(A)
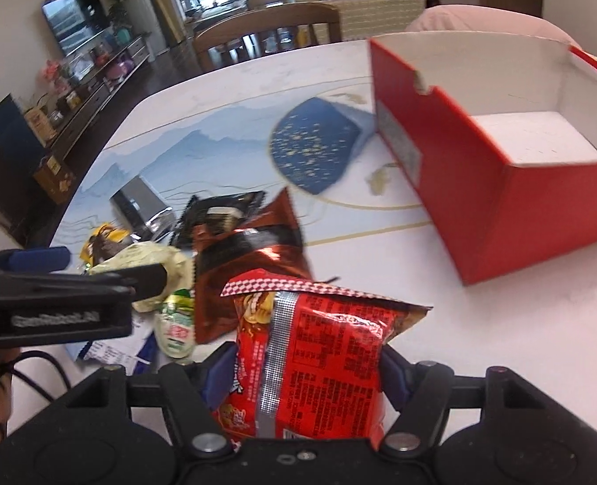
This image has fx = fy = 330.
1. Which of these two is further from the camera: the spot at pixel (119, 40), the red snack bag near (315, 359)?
spot at pixel (119, 40)
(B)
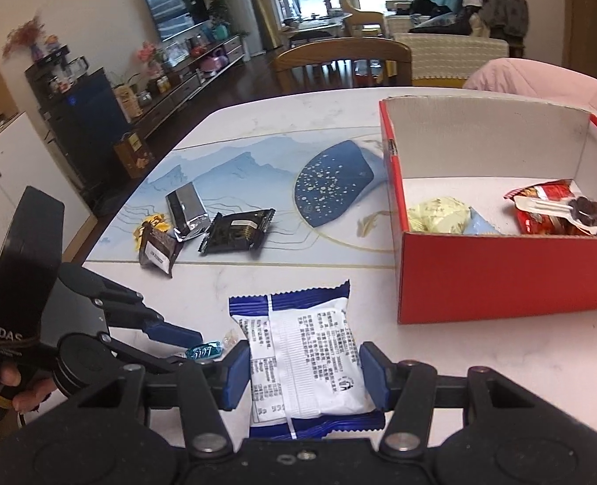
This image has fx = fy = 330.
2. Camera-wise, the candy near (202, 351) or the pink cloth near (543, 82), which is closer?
candy
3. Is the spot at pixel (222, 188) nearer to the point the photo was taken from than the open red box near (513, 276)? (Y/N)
N
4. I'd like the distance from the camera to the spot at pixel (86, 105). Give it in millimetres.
1787
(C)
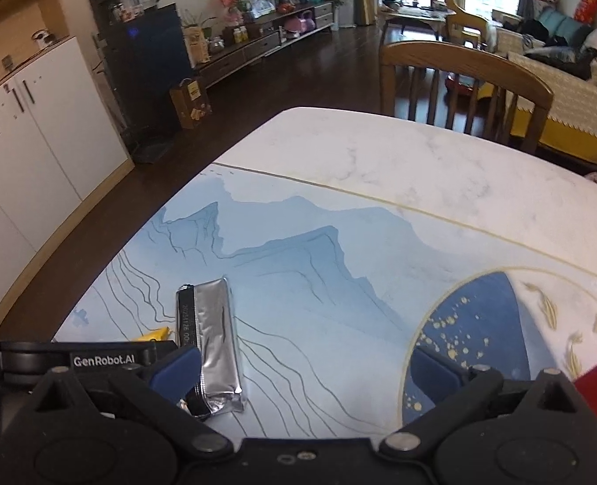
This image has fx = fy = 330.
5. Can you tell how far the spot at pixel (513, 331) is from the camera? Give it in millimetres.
219
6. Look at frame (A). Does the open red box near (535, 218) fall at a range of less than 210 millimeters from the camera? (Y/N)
Y
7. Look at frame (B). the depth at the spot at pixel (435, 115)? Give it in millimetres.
326
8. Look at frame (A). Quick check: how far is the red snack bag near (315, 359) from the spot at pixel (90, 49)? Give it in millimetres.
4164
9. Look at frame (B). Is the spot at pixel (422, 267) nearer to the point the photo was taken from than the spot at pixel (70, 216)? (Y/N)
Y
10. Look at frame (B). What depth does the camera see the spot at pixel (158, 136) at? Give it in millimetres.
2705
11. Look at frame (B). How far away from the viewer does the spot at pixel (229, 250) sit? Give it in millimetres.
370
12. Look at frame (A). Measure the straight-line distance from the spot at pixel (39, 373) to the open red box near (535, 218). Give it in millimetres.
422
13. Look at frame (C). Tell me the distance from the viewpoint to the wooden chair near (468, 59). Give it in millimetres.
637
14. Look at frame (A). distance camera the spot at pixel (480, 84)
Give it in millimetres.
297
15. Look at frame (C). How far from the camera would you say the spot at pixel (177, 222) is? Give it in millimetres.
351
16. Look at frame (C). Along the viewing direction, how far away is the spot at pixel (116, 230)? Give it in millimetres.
1510
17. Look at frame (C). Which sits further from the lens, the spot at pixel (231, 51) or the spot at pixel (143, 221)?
spot at pixel (231, 51)
